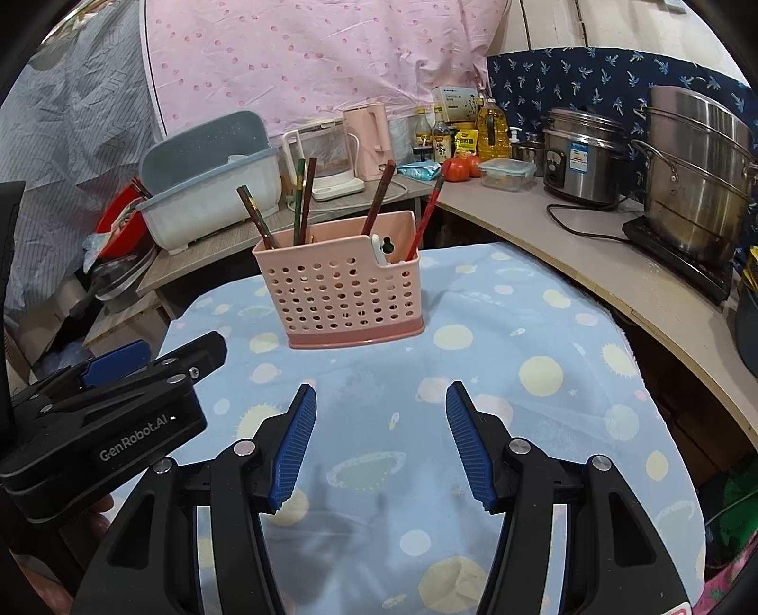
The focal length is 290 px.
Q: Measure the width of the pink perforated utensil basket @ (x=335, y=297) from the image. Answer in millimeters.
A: Close to 179 millimeters.
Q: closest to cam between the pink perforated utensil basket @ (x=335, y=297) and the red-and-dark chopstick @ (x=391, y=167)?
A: The red-and-dark chopstick.
